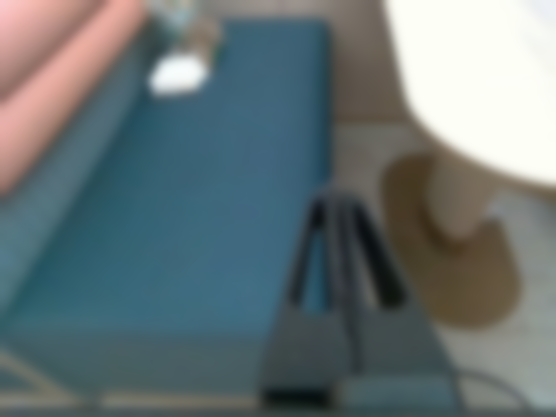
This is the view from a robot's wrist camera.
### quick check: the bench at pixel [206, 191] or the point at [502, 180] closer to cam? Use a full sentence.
Between the point at [502, 180] and the bench at pixel [206, 191], the nearer to the camera turns out to be the point at [502, 180].

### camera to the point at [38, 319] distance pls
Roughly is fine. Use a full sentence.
The estimated depth of the point at [38, 319] from the camera is 592 mm.

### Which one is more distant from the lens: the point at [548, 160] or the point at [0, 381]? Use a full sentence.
Of the point at [548, 160] and the point at [0, 381], the one with the larger depth is the point at [0, 381].

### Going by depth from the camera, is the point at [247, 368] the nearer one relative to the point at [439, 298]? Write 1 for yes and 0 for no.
1

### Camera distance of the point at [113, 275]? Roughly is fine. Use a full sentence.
Seen from the camera, the point at [113, 275] lies at a depth of 629 mm.

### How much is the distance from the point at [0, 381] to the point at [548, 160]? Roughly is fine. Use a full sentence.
The point at [548, 160] lies at a distance from the point at [0, 381] of about 1038 mm.

